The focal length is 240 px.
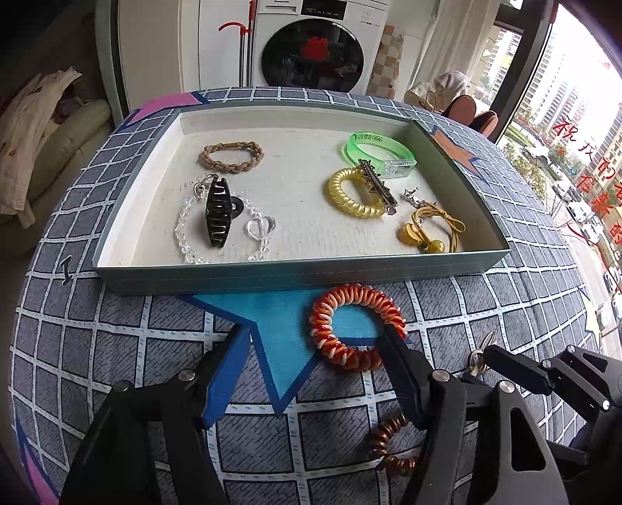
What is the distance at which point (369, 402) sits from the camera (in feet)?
0.37

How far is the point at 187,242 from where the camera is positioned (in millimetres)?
145

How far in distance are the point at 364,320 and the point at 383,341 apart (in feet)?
0.09

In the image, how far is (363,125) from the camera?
252 mm

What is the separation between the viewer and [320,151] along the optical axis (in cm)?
22.0

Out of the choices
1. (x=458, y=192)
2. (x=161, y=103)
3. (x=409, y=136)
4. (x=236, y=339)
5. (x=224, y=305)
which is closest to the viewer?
(x=236, y=339)

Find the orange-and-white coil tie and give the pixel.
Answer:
(357, 327)

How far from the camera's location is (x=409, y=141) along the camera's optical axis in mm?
259

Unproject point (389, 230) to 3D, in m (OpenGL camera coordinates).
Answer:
(0.058, 0.027, -0.175)

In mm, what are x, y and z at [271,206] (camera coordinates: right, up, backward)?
(-31, 44, -171)

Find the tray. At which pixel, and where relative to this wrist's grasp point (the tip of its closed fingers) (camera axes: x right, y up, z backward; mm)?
[295, 272], offset (-9, 32, 11)

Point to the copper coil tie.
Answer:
(393, 442)

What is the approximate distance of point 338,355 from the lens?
118 millimetres

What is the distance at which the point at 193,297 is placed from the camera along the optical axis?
0.424 ft

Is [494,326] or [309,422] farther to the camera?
[494,326]

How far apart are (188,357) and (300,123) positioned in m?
0.26

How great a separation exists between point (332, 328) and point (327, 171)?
0.461 feet

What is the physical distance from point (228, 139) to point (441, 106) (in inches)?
36.21

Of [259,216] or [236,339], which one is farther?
[259,216]

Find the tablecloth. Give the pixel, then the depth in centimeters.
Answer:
[117, 318], 11.2 centimeters

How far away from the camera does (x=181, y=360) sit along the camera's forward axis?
4.29 inches
